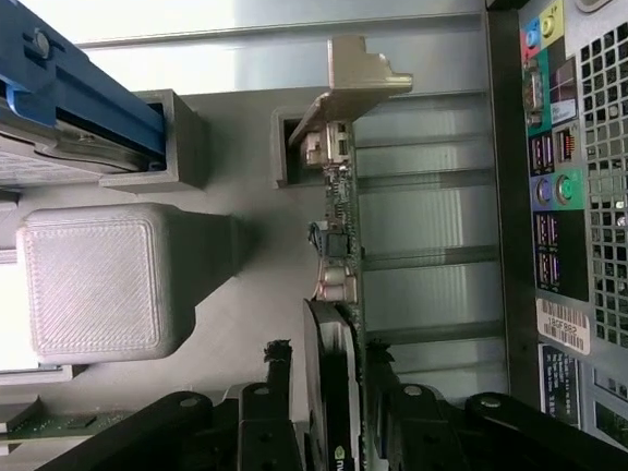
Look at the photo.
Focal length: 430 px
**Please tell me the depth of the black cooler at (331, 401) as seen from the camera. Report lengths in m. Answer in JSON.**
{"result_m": 0.141}

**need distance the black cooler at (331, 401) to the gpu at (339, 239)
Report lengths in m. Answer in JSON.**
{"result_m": 0.054}

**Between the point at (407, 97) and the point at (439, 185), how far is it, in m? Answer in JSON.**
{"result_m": 0.048}

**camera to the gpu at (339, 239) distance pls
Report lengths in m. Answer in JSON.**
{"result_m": 0.149}

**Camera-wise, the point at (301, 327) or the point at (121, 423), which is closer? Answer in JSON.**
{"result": "point at (121, 423)"}

